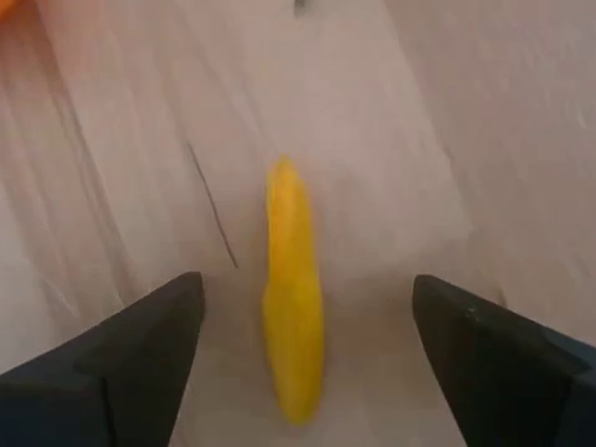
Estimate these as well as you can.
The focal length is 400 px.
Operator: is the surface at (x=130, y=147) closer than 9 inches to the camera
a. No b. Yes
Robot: b
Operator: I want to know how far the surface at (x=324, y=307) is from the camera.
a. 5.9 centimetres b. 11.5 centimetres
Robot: b
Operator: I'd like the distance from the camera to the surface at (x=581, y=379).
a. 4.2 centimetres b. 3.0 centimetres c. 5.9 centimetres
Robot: c
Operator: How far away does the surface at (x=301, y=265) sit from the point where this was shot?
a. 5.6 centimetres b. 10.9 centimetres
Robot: b
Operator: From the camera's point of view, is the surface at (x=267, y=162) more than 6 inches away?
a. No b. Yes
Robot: a
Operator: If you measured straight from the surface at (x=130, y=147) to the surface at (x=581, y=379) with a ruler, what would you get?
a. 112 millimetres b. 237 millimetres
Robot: a
